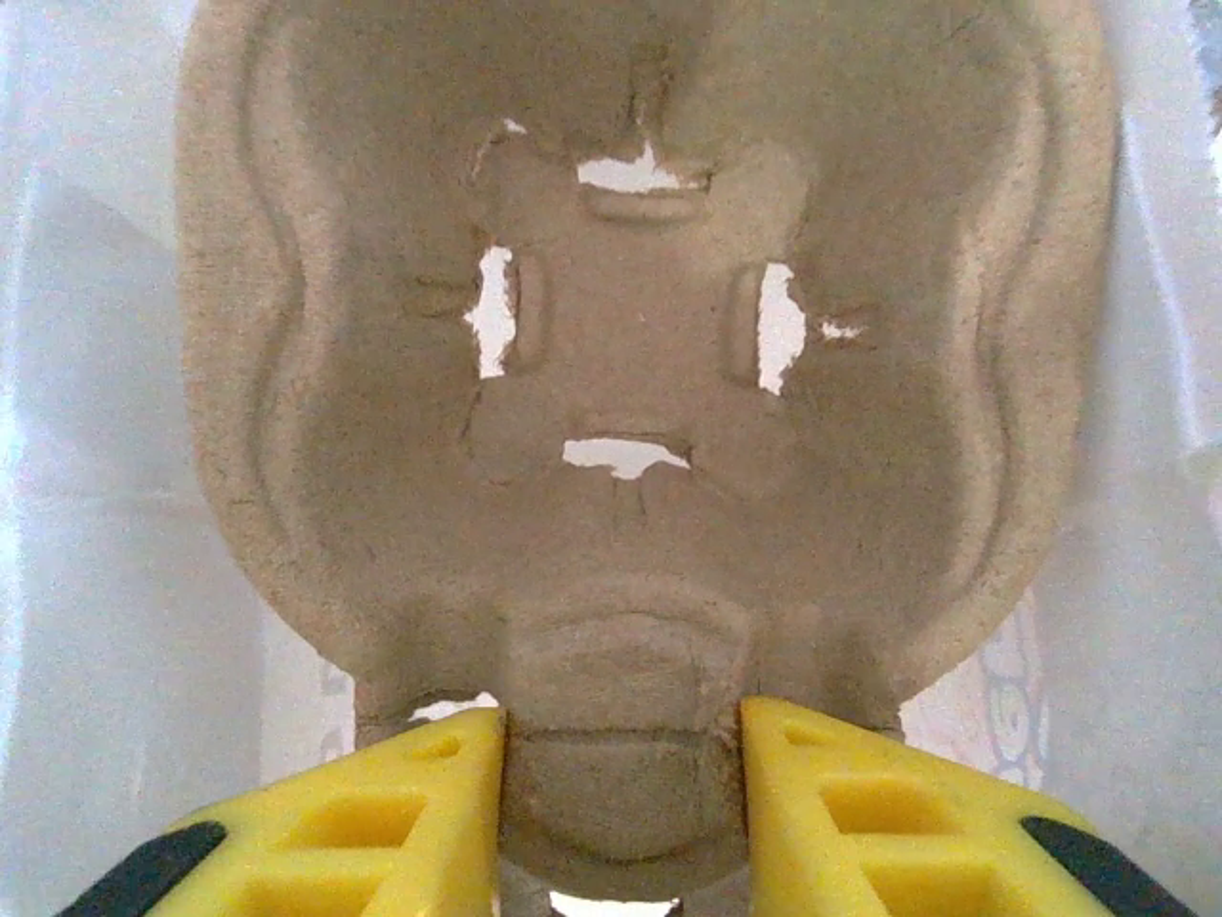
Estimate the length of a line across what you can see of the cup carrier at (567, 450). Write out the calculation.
Physical span ≈ 9.8 cm
Opposite edges: (197, 450), (1070, 450)
Apparent span = 1070 - 197 = 873 px
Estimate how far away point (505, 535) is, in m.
0.101
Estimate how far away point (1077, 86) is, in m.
0.078
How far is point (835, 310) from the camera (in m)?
0.102
